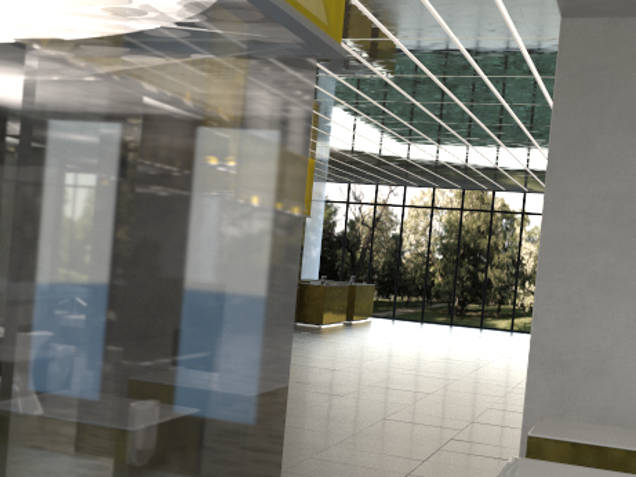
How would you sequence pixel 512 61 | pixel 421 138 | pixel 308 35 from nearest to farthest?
pixel 308 35
pixel 512 61
pixel 421 138

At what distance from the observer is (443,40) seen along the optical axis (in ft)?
61.4

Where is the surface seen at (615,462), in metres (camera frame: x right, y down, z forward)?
(2.40, 1.90, 10.78)

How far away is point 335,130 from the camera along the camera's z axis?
3247 cm

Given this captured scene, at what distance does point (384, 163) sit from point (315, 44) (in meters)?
35.0

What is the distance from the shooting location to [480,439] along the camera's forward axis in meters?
18.7

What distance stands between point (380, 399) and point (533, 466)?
13557mm

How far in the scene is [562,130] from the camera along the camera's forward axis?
14017 millimetres

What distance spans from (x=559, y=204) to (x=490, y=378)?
52.2ft

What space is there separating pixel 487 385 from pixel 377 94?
23.4ft

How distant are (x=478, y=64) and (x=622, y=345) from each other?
8.03 m

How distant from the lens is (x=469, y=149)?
35.7 m

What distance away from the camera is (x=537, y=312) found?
14005 millimetres

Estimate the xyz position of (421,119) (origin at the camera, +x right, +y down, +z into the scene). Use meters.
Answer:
(2.26, -2.75, 28.91)

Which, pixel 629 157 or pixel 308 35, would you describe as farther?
pixel 629 157

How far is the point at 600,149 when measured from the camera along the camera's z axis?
45.7ft

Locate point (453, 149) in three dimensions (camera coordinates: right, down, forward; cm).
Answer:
(368, -253, 3597)

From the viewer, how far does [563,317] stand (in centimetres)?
1394

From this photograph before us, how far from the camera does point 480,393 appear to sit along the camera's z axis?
84.0ft

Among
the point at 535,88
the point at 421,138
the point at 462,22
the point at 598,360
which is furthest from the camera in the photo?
the point at 421,138

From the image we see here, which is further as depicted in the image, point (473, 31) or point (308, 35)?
point (473, 31)

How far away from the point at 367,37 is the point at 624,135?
18.9 ft

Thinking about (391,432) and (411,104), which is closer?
(391,432)
